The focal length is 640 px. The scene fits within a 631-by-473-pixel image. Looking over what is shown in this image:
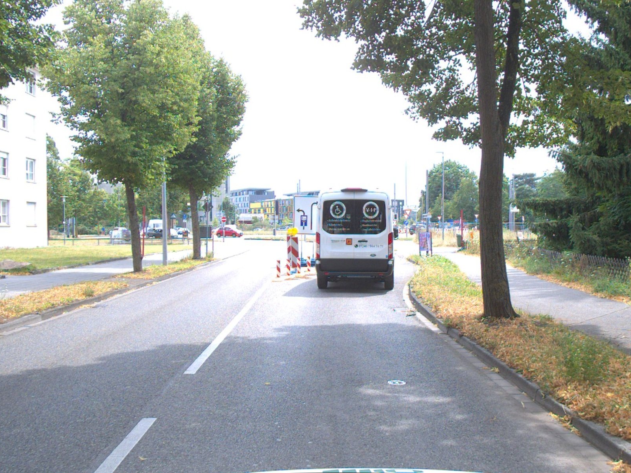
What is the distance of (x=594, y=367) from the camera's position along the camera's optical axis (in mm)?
5737

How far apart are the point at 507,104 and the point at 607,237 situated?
1251 cm

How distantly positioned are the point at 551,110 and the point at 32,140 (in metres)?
38.9

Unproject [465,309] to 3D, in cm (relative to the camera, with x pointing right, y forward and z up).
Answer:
(251, 1061, -117)

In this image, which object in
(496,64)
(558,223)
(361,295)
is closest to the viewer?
(496,64)

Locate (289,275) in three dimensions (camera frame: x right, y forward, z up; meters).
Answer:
(-0.81, 20.26, -1.19)

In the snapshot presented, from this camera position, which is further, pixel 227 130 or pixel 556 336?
pixel 227 130

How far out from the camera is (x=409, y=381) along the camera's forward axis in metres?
6.57

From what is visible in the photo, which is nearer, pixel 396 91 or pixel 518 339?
pixel 518 339

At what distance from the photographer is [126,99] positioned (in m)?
21.2

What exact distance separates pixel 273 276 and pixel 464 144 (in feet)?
36.6

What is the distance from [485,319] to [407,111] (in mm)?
4186

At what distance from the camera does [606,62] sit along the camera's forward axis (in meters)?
8.68

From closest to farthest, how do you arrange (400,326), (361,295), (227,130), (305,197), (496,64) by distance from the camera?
(496,64)
(400,326)
(361,295)
(305,197)
(227,130)

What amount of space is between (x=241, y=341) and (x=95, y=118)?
501 inches

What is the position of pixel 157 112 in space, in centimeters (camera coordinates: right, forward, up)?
(-465, 1901, 350)

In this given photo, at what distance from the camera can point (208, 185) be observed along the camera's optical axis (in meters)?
30.2

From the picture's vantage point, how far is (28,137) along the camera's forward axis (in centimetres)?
4166

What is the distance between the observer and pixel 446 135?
11.4 m

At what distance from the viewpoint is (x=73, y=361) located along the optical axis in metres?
7.48

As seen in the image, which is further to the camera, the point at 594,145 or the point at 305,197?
the point at 305,197

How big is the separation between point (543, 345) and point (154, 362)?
446cm

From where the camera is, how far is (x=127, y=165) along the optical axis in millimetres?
19741
